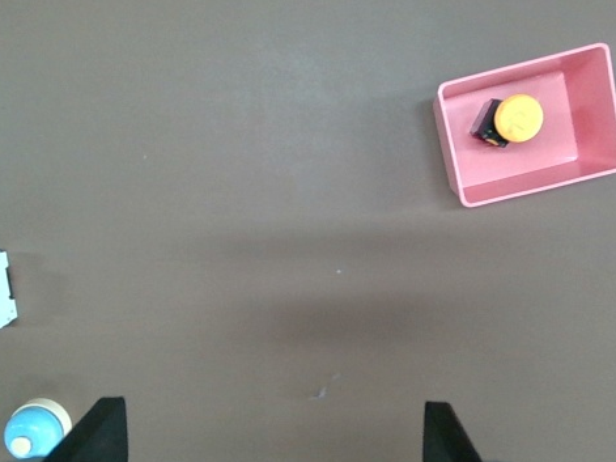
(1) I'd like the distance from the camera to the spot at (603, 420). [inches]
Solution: 21.0 in or so.
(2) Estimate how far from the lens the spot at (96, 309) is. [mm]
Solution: It's about 543 mm away.
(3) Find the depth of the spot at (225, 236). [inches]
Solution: It's about 20.6 in away.
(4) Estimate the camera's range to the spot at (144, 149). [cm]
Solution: 51.5 cm or so.
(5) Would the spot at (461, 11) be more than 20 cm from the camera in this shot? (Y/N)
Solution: Y
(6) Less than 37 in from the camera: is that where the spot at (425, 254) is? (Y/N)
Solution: Y
